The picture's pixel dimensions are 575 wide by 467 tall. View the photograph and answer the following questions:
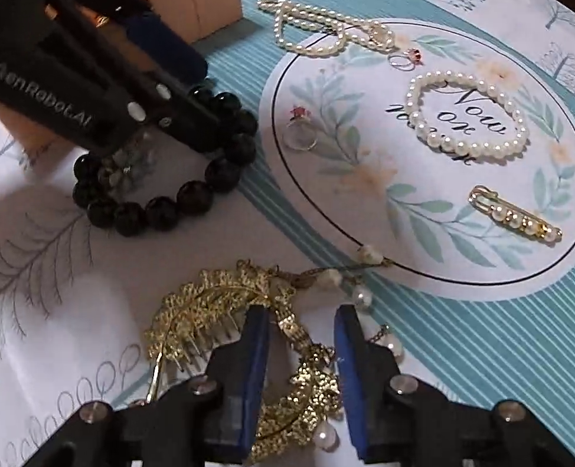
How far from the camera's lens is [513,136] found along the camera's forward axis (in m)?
0.168

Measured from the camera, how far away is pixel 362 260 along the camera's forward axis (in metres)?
0.141

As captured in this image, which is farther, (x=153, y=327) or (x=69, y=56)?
(x=153, y=327)

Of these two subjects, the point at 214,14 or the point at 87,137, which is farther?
the point at 214,14

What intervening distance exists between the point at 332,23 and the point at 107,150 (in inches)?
7.27

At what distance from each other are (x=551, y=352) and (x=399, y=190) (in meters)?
0.101

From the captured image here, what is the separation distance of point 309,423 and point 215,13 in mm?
237

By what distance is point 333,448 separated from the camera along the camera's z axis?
4.32 inches

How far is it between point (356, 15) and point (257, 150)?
0.473 feet

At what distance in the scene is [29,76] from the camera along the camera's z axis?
0.069m

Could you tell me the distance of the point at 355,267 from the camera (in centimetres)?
14.0

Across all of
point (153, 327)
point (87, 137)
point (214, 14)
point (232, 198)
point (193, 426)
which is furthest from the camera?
point (214, 14)

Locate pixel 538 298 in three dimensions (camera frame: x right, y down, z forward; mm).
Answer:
(109, 29, 128)

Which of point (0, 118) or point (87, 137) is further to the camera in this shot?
point (0, 118)

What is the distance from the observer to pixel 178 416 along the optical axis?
0.065m

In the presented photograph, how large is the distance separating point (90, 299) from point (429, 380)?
14.0 centimetres

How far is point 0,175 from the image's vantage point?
0.172 meters

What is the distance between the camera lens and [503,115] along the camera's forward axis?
0.576 feet

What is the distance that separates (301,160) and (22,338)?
6.20 inches

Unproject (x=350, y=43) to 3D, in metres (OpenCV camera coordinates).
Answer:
(0.039, -0.121, 0.205)

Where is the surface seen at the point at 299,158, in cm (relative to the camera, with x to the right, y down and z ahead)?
(0.5, -3.4, 16.4)

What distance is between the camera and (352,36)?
0.672ft

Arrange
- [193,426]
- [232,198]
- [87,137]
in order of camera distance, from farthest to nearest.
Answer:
[232,198] → [87,137] → [193,426]
